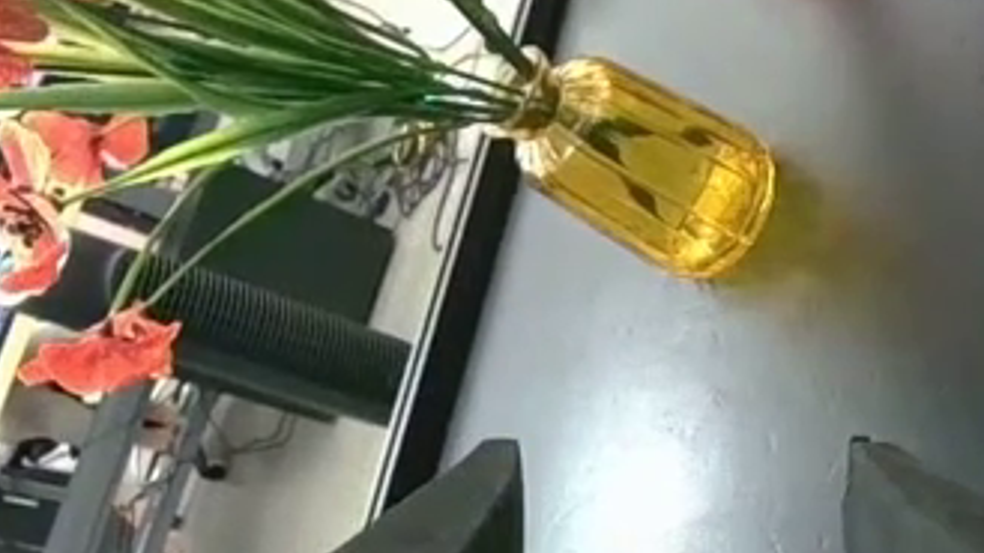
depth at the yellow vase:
352 millimeters.
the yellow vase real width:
58 millimeters.
